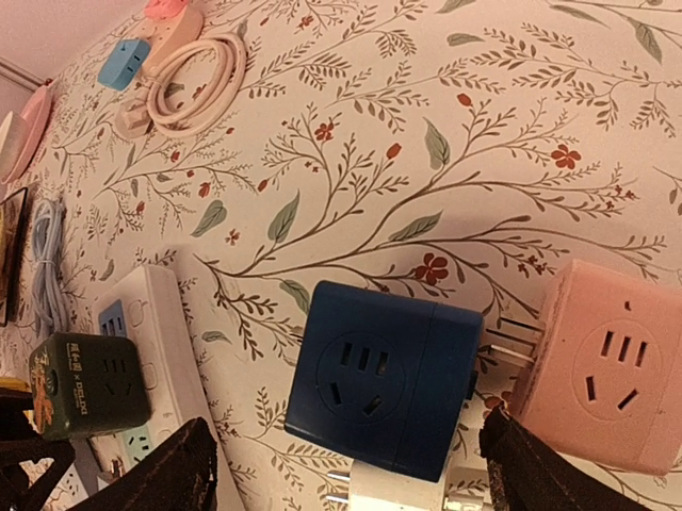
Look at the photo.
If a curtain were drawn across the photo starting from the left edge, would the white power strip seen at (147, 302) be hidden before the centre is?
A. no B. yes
B.
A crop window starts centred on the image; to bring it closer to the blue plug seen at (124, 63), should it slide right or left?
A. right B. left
B.
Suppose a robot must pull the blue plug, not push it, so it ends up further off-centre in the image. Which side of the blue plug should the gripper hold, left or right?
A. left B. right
A.
